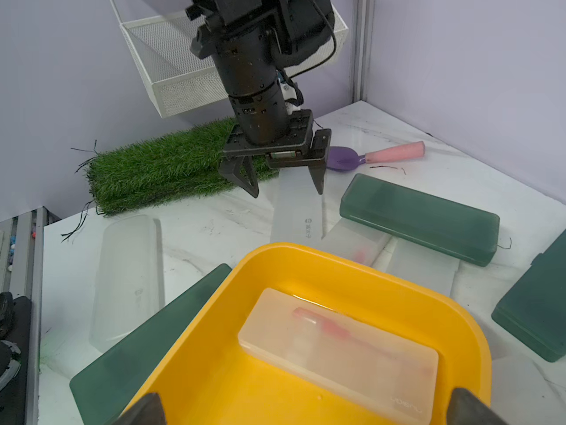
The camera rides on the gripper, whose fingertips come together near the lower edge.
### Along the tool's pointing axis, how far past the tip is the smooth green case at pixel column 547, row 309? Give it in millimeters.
187

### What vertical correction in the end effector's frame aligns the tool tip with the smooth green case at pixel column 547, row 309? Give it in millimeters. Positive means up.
-113

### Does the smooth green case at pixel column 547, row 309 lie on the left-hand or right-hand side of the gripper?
right

